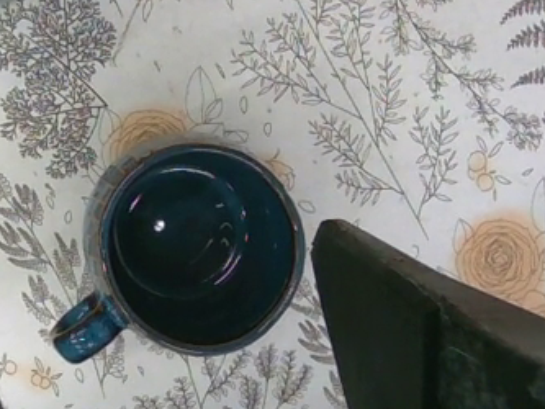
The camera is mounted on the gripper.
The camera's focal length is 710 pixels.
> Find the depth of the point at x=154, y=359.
319 mm.
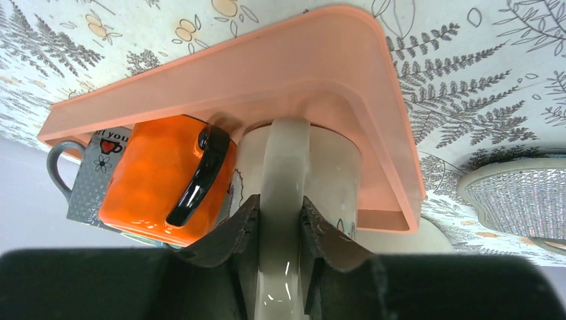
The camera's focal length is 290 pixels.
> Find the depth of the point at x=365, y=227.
301 mm.
